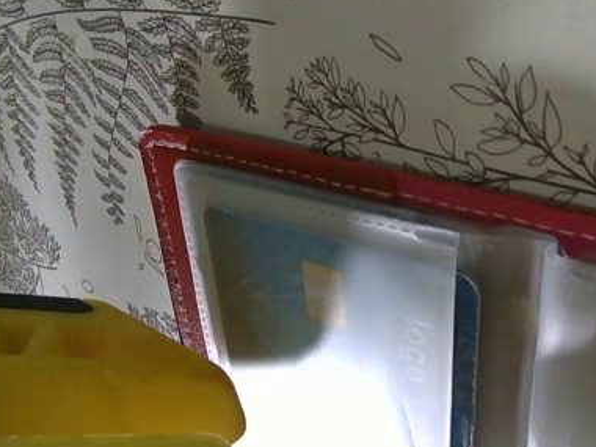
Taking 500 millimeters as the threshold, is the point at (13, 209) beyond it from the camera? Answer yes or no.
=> no
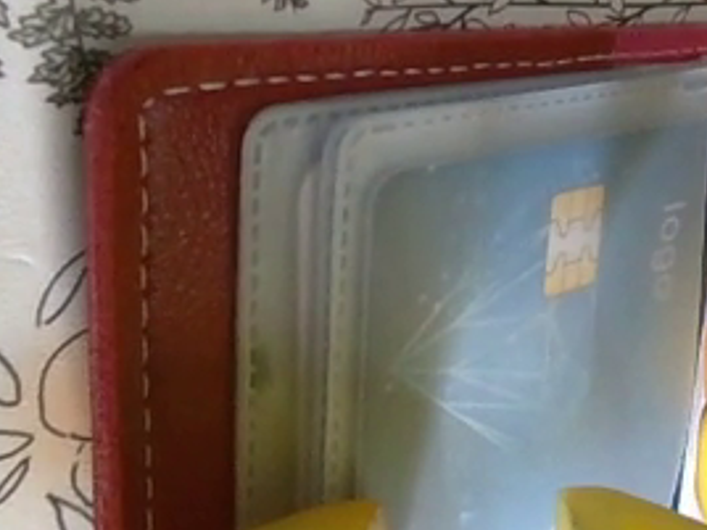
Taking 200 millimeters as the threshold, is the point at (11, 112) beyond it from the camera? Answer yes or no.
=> no
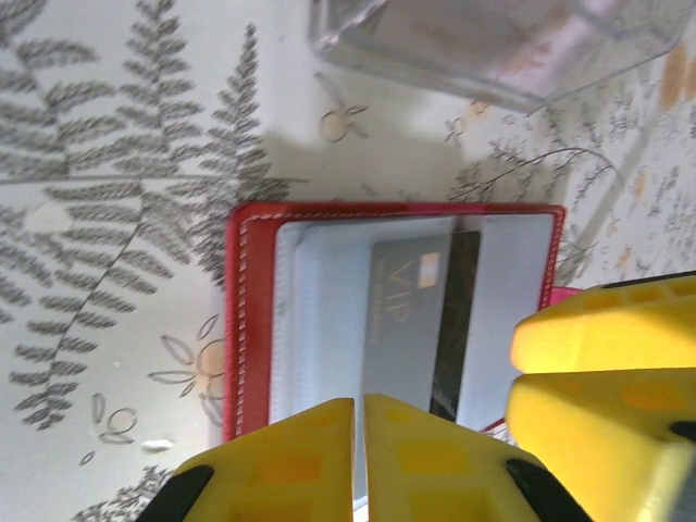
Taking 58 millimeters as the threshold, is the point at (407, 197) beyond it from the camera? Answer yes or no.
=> yes
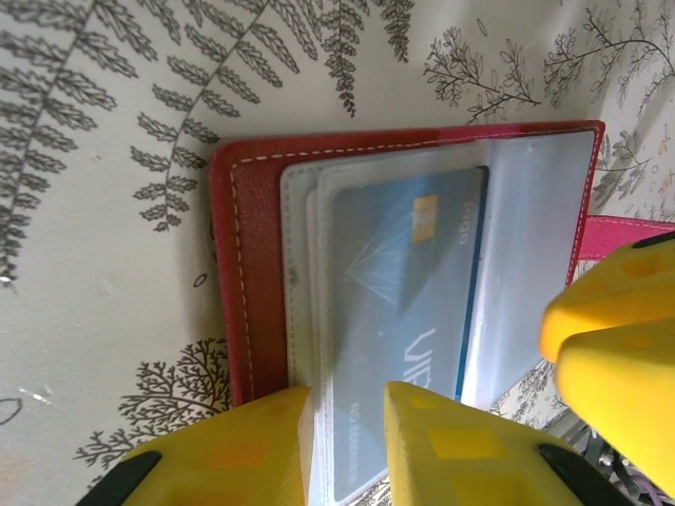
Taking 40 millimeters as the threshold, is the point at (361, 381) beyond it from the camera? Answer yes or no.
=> yes
